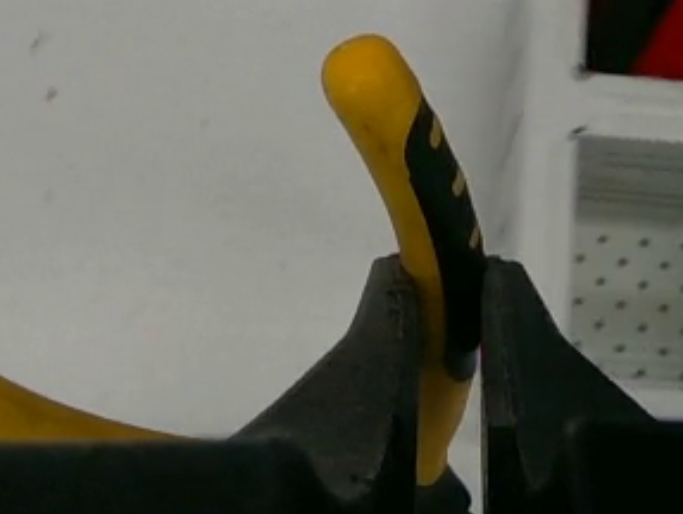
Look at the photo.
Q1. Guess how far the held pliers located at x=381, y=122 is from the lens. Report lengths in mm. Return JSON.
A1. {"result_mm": 117}

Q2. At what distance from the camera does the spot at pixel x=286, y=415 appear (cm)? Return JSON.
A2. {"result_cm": 9.0}

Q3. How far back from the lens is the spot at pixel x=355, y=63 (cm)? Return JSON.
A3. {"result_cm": 11.6}

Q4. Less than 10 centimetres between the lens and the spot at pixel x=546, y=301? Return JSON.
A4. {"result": false}

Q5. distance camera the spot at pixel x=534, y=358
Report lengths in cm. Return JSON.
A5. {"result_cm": 10.1}

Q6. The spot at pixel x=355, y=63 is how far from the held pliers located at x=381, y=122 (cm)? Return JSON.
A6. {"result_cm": 0.8}

